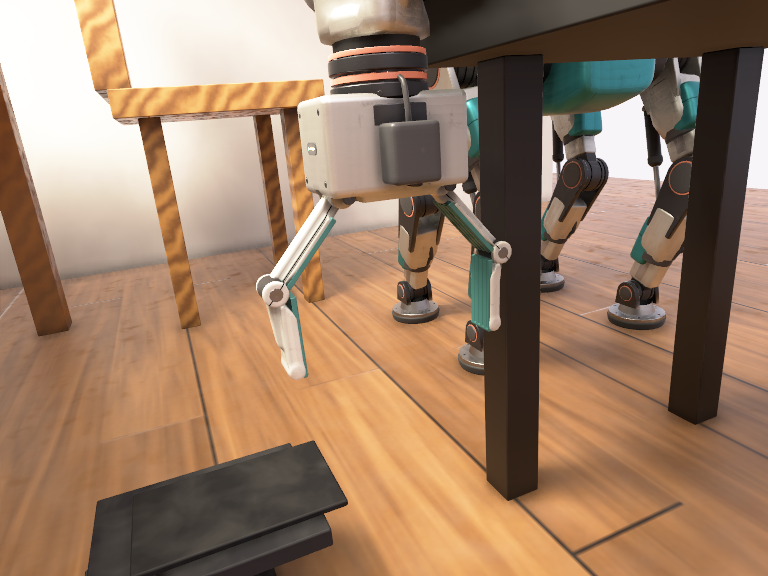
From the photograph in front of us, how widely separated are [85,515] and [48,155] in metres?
1.315

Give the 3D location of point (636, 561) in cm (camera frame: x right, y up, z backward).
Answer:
(22.3, -24.2, -46.3)

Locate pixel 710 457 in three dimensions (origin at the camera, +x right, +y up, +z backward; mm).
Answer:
(367, -190, -588)

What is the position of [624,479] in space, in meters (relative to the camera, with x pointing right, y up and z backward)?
(0.260, -0.207, -0.565)

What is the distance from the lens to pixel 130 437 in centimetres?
72.3

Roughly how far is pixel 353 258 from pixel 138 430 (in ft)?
3.068

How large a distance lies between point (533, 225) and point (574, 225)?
683 millimetres

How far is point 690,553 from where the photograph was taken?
46.6 centimetres

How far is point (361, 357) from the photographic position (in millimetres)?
912

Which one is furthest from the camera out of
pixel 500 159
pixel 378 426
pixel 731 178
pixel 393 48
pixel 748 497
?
pixel 378 426

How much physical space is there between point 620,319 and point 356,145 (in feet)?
2.568

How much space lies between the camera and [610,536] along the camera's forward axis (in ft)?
1.613

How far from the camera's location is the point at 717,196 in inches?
22.27

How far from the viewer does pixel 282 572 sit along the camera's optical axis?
482 mm

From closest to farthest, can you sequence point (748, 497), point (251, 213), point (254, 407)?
point (748, 497) → point (254, 407) → point (251, 213)

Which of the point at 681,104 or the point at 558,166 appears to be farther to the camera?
the point at 558,166

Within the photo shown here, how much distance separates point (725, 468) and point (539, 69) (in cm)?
46.9

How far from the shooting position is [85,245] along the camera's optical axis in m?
1.622

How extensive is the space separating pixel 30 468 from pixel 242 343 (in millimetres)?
407

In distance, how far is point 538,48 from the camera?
0.390m

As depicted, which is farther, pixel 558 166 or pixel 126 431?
pixel 558 166

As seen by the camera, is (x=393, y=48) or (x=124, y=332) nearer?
(x=393, y=48)

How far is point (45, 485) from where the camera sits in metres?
0.634
